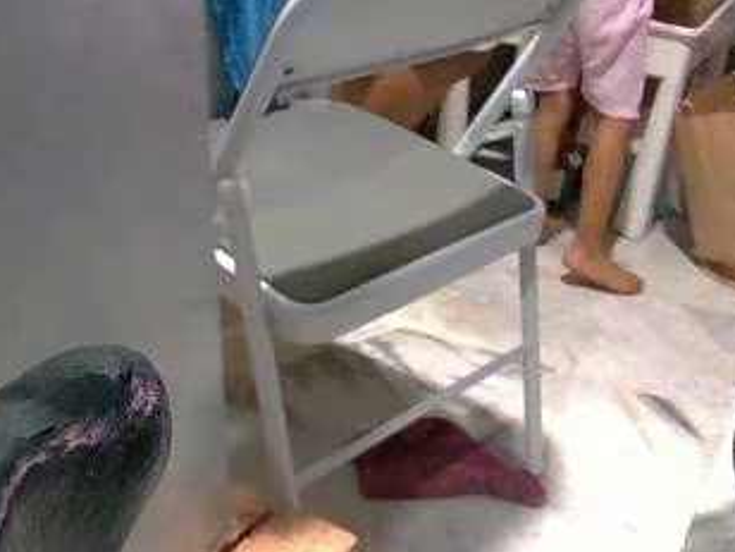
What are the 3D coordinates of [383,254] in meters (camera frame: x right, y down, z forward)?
(0.016, -0.020, 0.996)

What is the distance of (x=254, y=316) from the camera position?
3.002 ft

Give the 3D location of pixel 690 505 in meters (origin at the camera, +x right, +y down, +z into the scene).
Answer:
(0.447, 0.318, 1.301)

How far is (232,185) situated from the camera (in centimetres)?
87.9

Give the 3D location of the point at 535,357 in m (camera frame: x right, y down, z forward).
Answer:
(0.223, 0.110, 1.272)

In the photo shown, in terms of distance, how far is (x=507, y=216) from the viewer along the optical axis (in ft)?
3.618

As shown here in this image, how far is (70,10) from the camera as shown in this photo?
20.75 inches

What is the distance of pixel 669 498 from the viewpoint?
1312 mm

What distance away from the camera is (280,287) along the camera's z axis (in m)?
0.926

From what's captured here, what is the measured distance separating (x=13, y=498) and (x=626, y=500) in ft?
4.342

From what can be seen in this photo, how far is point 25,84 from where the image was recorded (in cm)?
50.4

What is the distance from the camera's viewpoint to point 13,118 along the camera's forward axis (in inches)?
19.70

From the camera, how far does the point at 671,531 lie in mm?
1256

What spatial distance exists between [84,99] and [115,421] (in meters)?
0.496
